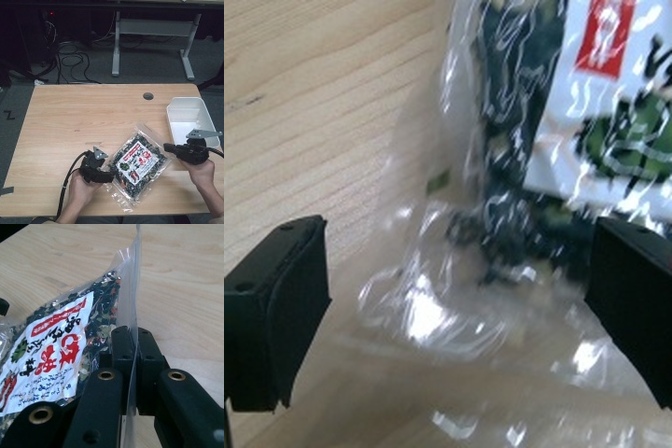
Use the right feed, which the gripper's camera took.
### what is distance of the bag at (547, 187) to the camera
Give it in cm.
10.1 cm

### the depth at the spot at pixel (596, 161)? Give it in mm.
114 mm

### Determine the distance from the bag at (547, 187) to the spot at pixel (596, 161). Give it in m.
0.023 m

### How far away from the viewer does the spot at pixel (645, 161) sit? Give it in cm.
11.5 cm

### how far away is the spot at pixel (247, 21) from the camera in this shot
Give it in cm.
15.5 cm

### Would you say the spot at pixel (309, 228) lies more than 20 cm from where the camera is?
no

